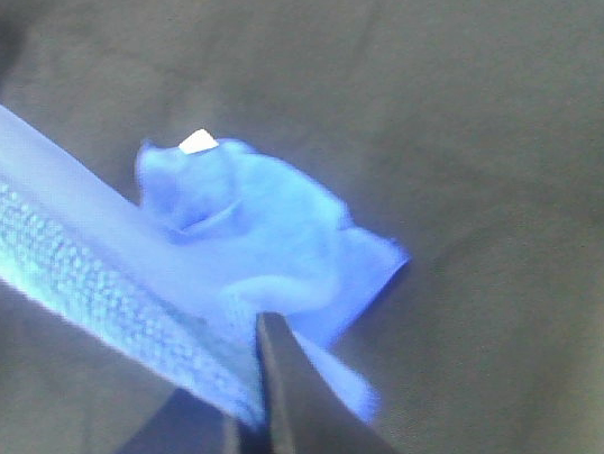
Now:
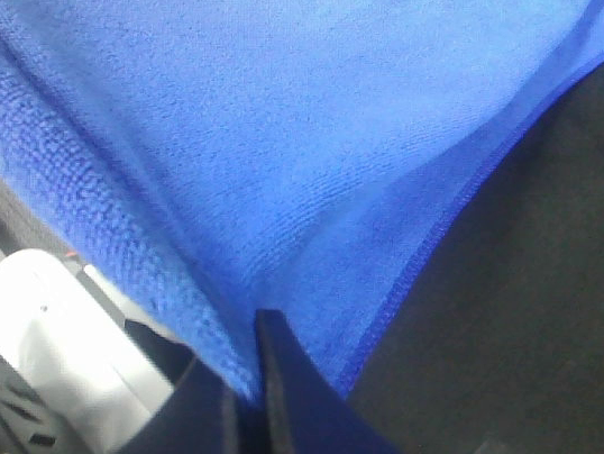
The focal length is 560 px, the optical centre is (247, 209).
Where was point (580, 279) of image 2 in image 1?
out of view
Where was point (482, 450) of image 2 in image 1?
out of view
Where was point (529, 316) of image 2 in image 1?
out of view
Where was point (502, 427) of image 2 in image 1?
out of view
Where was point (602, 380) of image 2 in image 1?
out of view
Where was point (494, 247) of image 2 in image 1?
out of view
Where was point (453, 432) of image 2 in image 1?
out of view
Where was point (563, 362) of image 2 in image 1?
out of view
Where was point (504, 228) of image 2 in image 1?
out of view
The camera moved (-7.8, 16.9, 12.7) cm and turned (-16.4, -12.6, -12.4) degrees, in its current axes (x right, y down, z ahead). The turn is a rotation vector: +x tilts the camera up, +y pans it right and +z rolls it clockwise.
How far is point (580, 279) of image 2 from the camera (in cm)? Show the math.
Same point in image 1: out of view, so can't triangulate
Depth by eye ≈ 34.3 cm
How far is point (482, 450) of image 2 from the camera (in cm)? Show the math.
Same point in image 1: out of view, so can't triangulate
Depth by eye ≈ 34.2 cm
